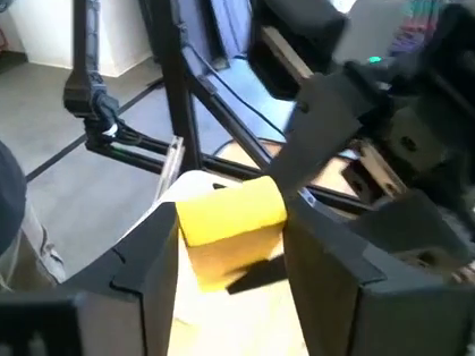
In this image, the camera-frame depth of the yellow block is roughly 0.10 meters.
